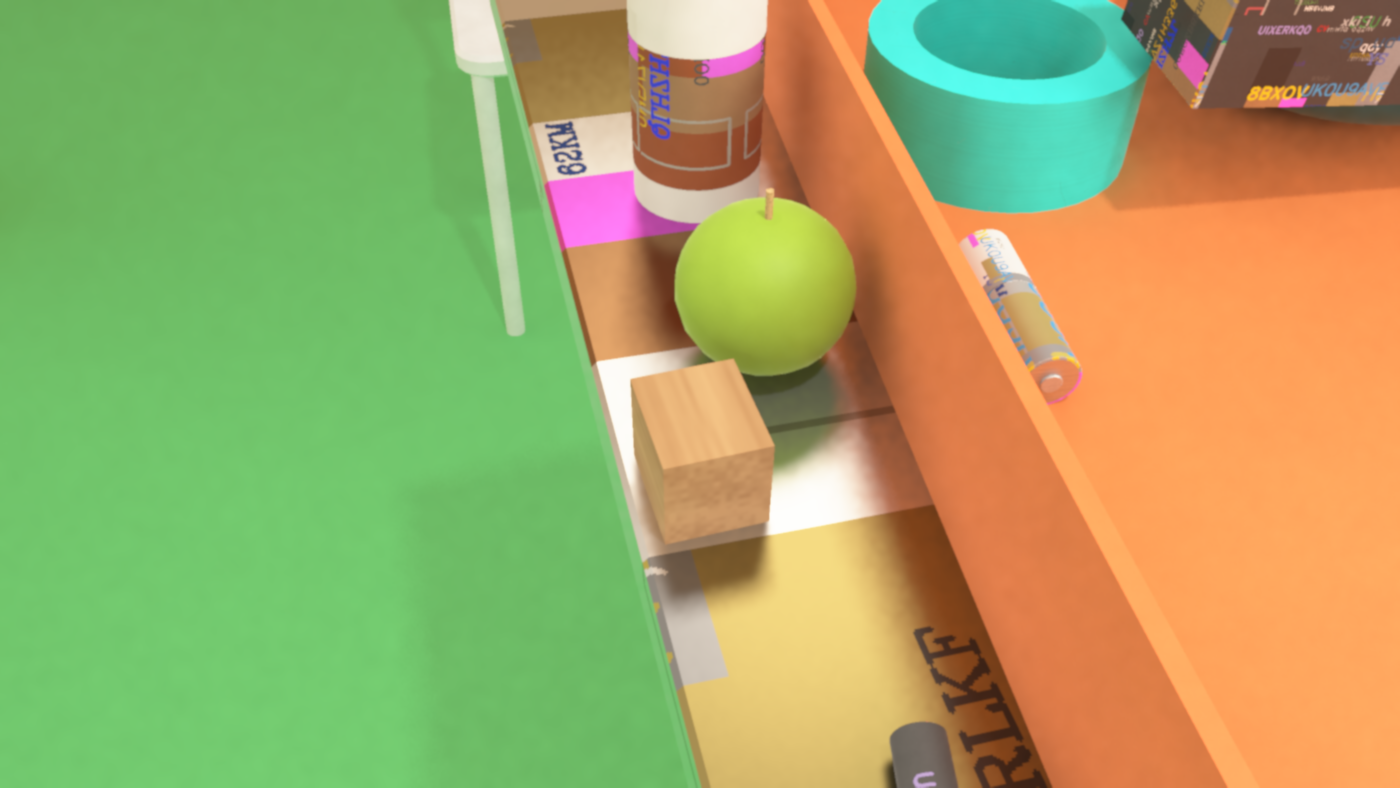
Seen from the camera, the block at pixel (701,450) lies at a depth of 33.2 cm.
In the comparison between pixel (6,94) and pixel (1256,513), the closer to the camera is pixel (1256,513).
Along the camera's viewing axis, the battery at pixel (1023,313) is 39.0 cm out.
